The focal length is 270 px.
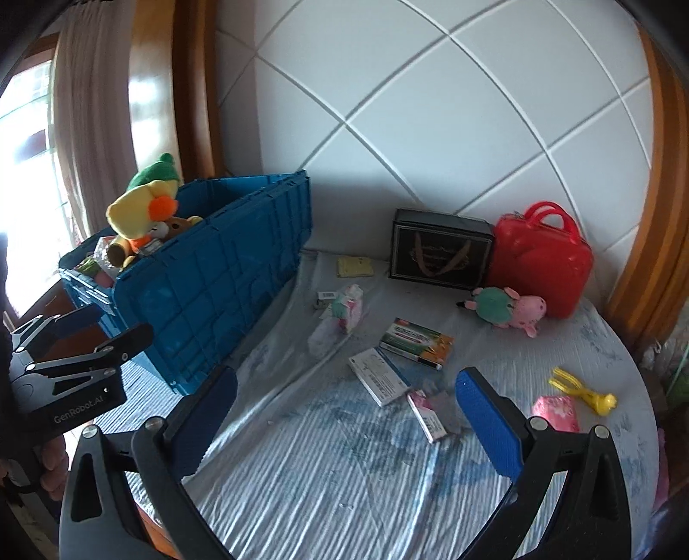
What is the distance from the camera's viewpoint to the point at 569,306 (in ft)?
1.726

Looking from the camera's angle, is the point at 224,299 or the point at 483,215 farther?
the point at 483,215

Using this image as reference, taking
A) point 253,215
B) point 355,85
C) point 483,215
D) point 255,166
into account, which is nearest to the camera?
point 253,215

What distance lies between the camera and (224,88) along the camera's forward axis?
2.134 ft

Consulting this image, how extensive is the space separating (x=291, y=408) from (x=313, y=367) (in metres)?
0.095

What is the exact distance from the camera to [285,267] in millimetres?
622

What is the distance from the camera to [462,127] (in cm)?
57.0

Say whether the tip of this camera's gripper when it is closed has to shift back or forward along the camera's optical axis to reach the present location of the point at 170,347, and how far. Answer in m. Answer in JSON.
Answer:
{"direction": "forward", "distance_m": 0.189}

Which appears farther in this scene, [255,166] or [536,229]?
[255,166]

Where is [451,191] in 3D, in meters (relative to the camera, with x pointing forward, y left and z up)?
(0.687, -0.313, 0.290)

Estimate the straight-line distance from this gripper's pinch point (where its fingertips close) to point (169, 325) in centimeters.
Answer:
30.5

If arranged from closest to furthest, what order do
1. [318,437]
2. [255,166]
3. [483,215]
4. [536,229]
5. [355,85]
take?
[318,437] < [536,229] < [355,85] < [483,215] < [255,166]

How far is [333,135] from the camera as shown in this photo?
0.690 metres

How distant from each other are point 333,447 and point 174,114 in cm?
102.7

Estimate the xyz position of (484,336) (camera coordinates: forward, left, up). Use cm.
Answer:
(56.3, -33.4, -10.7)

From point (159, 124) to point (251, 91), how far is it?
0.351 meters

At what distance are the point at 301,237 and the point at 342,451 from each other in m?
0.505

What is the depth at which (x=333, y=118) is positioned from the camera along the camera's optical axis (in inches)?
25.87

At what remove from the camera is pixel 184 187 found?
2.191ft

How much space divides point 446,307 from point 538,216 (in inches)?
13.51

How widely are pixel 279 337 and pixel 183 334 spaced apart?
24.7 cm

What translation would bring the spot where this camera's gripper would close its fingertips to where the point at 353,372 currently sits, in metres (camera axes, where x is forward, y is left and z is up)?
(0.375, -0.018, -0.124)

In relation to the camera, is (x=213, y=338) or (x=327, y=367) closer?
(x=213, y=338)

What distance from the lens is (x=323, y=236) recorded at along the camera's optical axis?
0.895 meters

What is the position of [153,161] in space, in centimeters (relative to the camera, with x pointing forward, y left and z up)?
(71.7, 72.2, 49.2)

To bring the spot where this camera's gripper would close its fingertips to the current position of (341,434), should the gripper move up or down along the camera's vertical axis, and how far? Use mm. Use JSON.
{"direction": "down", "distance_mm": 202}

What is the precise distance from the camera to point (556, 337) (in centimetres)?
53.0
